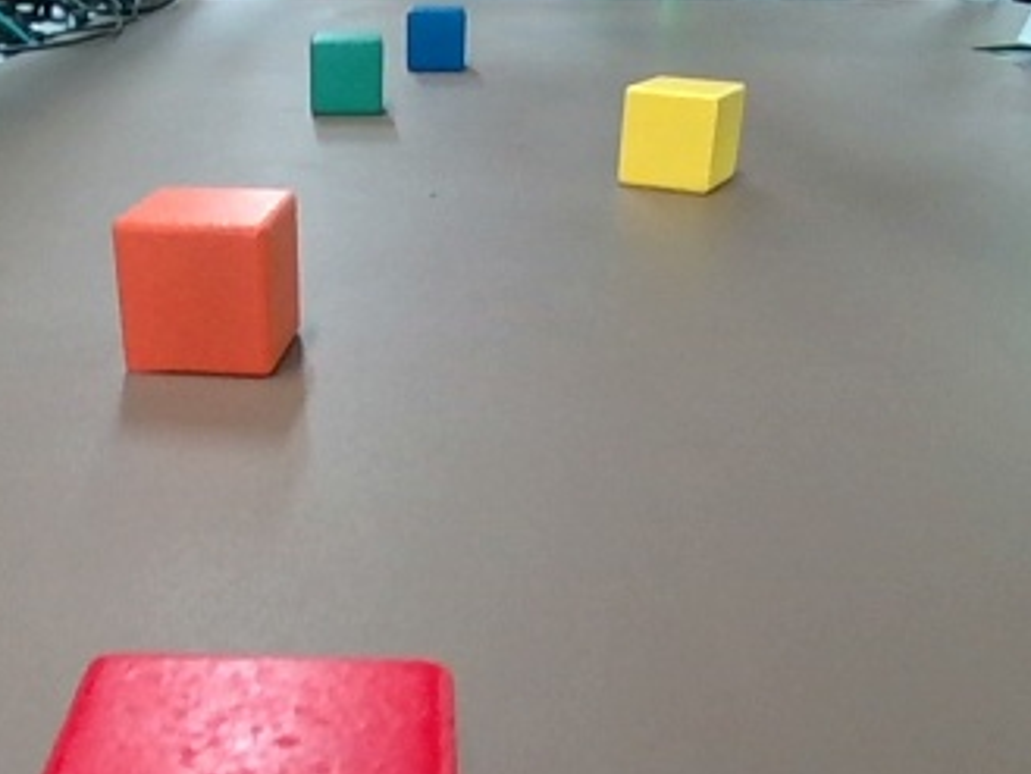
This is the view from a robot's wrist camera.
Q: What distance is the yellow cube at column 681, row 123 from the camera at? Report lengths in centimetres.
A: 60.7 cm.
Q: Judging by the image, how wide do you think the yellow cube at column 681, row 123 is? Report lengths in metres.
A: 0.057 m.
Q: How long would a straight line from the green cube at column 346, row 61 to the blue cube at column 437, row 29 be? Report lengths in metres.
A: 0.232 m.
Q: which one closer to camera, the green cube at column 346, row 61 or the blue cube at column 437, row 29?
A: The green cube.
